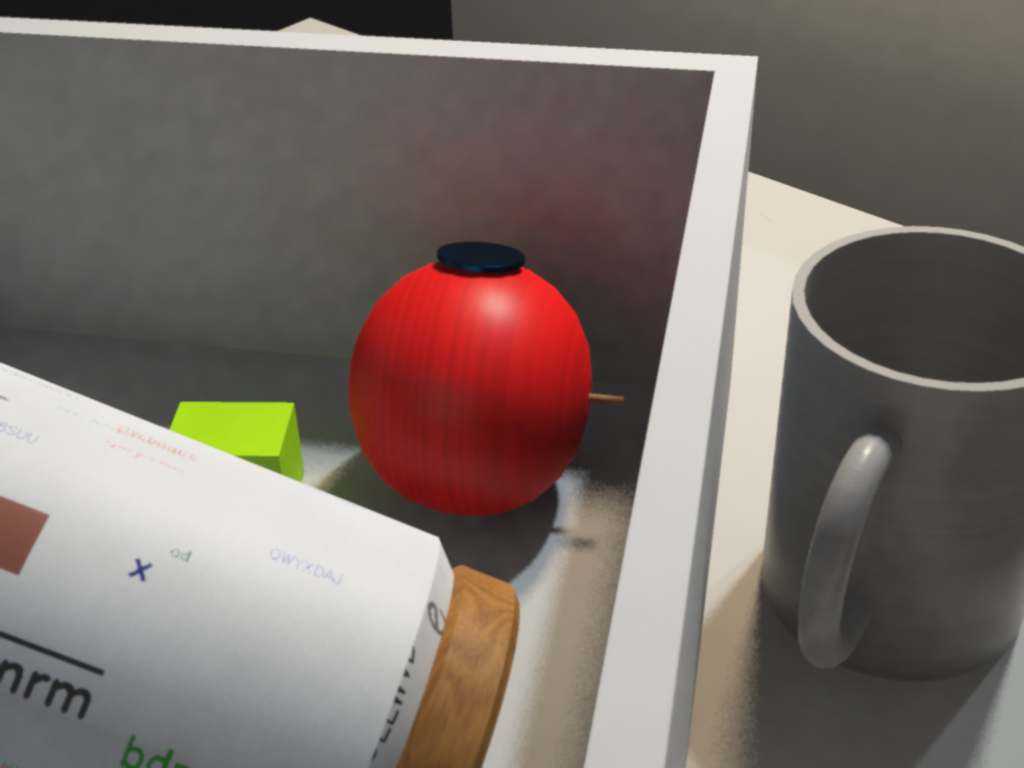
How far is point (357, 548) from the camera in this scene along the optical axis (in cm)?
26.6

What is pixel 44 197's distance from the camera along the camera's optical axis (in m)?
0.48

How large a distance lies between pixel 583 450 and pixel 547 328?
0.07 meters

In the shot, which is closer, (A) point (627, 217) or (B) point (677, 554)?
(B) point (677, 554)

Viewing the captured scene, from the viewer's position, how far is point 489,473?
1.269 feet

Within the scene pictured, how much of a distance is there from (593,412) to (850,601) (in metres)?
0.13

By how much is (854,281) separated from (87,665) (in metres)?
0.23

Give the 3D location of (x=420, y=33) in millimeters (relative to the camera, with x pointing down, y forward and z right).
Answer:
(-655, 2592, -171)

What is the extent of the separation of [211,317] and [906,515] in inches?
10.38

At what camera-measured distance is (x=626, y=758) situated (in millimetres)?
208

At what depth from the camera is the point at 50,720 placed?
239mm

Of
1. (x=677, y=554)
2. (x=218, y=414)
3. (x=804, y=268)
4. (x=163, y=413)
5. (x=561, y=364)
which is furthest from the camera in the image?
(x=163, y=413)

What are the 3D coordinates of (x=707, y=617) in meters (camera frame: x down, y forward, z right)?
(0.066, 0.394, 0.056)

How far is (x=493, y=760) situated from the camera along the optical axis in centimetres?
35.2

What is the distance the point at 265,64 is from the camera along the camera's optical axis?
433 millimetres

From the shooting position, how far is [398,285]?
1.323 feet

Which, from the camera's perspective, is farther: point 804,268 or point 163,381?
point 163,381
